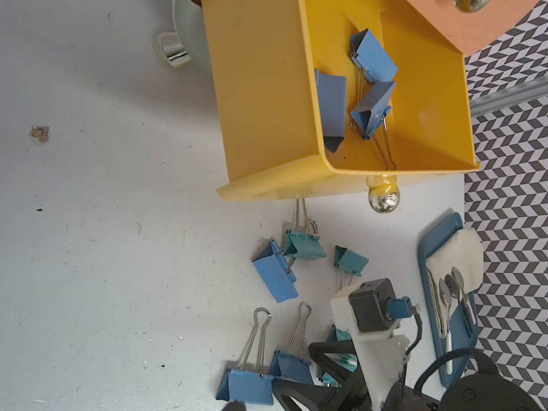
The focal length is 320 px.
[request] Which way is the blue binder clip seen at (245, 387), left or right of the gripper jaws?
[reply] Left
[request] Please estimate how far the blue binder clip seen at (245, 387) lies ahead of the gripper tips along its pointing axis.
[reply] 133 mm
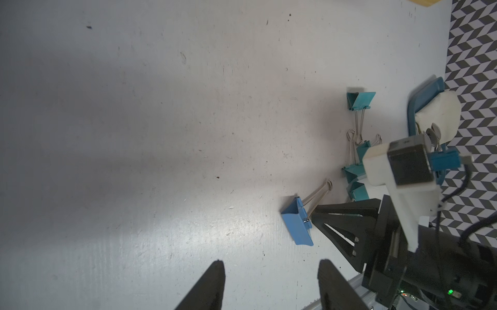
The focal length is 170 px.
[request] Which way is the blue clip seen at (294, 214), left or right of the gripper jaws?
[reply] Right
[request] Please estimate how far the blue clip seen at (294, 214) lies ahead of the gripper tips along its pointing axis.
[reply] 101 mm
